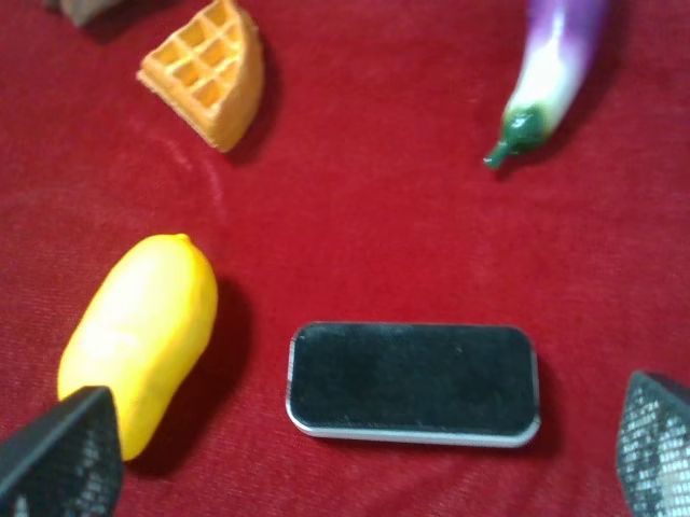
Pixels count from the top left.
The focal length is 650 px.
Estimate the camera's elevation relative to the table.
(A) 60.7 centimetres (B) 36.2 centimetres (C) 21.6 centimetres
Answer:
B
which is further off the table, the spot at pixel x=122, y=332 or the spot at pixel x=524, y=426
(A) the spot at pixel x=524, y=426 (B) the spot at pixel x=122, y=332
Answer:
B
